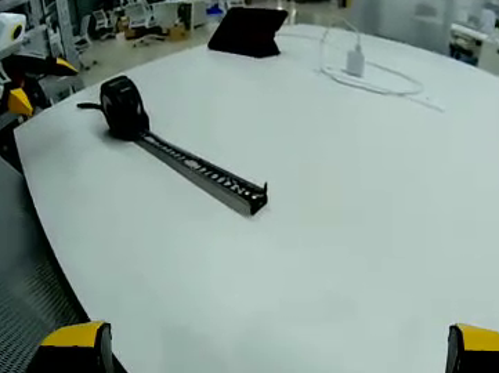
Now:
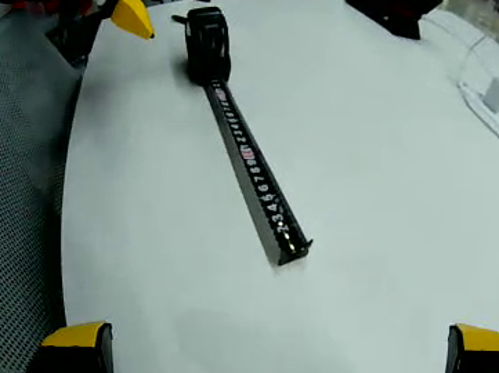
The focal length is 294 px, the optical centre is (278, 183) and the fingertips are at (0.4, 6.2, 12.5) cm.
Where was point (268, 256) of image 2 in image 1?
[240, 213]
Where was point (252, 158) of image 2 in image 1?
[196, 164]
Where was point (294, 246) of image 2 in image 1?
[255, 196]
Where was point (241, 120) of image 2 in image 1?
[175, 148]
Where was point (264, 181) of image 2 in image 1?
[213, 172]
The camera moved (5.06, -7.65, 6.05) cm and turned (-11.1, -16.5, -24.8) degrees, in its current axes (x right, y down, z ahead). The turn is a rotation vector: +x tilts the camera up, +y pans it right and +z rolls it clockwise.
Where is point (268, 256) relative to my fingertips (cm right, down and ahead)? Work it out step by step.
In image 1: (240, 213)
Lens distortion: small
With the camera's turn undone = (240, 213) rotated by (11.1, 16.5, 24.8) degrees = (326, 157)
Disparity in y = 157 - 256 = -99 px
Pixels from centre = 157 - 183 = -26 px
Depth = (focal length * move down - pixels from centre * move ahead) / disparity = (294 * (-7.65) - (-26) * 6.05) / (-99) = (-2249.1 - (-157.3)) / (-99) = -2091.8 / (-99) = 21.1 cm
Right of the camera: about -0.7 cm
Down from the camera: about 5.4 cm
From the fingertips = (right, down, depth) - fingertips = (-0.7, 5.4, 21.1) - (0.4, 6.2, 12.5) = (-1.1, -0.8, 8.6) cm
Is that point where the fingertips would close? no
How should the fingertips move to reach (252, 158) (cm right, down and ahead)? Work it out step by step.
In image 1: (196, 164)
Lens distortion: small
With the camera's turn undone = (196, 164) rotated by (11.1, 16.5, 24.8) degrees = (307, 93)
Disparity in y = 93 - 158 = -65 px
Pixels from centre = 93 - 183 = -90 px
Depth = (focal length * move down - pixels from centre * move ahead) / disparity = (294 * (-7.65) - (-90) * 6.05) / (-65) = (-2249.1 - (-544.5)) / (-65) = -1704.6 / (-65) = 26.2 cm
Right of the camera = (x - centre x) * depth / focal length = (252 - 278) * 26.2 / 294 = -2.3 cm
Down from the camera = (y - centre y) * depth / focal length = (158 - 183) * 26.2 / 294 = -2.2 cm
From the fingertips = (right, down, depth) - fingertips = (-2.3, -2.2, 26.2) - (0.4, 6.2, 12.5) = (-2.7, -8.4, 13.7) cm
Is that point where the fingertips would close? no
